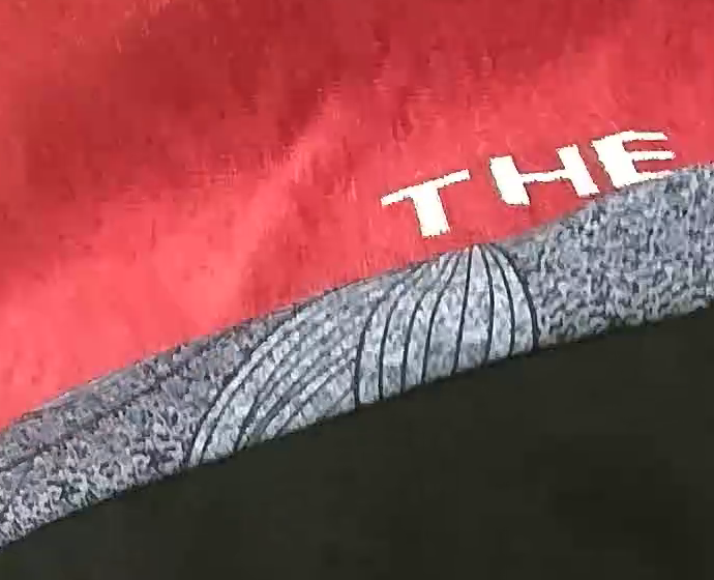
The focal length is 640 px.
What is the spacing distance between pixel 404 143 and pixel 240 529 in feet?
0.451

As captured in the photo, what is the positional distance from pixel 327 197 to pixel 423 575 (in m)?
0.129

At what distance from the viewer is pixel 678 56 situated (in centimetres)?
21.1

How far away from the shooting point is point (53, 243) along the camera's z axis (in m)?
0.222

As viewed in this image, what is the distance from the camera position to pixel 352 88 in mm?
215

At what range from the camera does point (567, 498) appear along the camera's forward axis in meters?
0.105

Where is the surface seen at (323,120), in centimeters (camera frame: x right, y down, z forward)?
(-1.4, -5.9, 21.9)

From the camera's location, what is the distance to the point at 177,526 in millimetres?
125

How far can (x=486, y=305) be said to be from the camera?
129mm

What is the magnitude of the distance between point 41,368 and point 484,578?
16.4cm

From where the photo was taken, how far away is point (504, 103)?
21.3 cm

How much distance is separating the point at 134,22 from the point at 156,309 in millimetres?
90

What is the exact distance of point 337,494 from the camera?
4.62 inches

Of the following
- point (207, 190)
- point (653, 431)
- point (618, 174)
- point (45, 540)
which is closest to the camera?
point (653, 431)

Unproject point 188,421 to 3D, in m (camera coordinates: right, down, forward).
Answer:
(-0.038, 0.027, 0.137)

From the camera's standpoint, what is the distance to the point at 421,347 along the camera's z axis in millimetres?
129

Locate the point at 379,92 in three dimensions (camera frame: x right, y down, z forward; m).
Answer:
(0.005, -0.069, 0.217)

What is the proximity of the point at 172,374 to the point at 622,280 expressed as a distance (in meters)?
0.102

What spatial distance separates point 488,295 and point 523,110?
0.106 m

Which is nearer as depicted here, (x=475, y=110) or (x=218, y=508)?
(x=218, y=508)

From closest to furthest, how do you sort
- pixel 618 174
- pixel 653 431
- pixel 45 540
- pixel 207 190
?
pixel 653 431 < pixel 45 540 < pixel 618 174 < pixel 207 190

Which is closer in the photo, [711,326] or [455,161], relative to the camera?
[711,326]

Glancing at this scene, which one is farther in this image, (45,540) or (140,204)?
(140,204)
